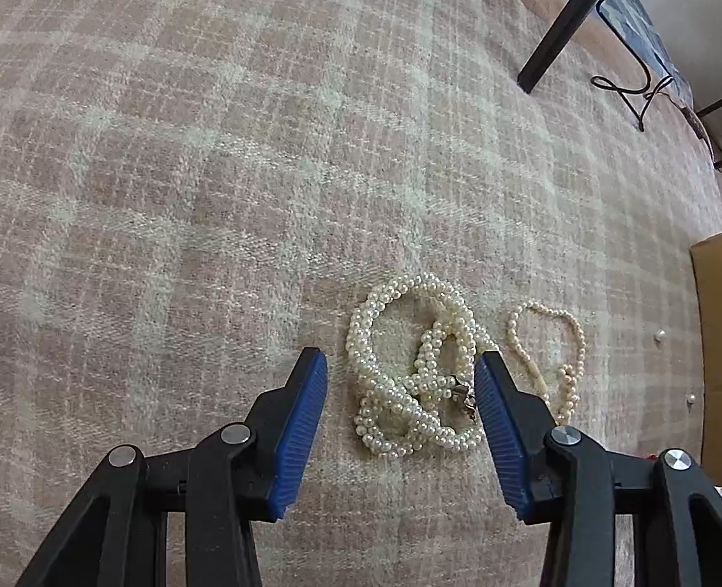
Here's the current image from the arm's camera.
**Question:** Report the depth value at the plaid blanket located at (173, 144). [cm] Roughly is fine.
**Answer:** 14 centimeters

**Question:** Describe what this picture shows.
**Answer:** A gripper with blue-padded fingers is positioned over a twisted pearl necklace on a plaid cloth, with a thinner strand of beads beside it and a dark cable in the background.

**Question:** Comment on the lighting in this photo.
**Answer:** The lighting is soft and fairly even, bright enough to see the objects clearly.

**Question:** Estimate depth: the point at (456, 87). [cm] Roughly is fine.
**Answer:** 20 centimeters

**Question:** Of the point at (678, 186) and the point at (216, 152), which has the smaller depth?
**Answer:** the point at (216, 152)

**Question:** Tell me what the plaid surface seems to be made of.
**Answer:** It seems to be made of woven fabric.

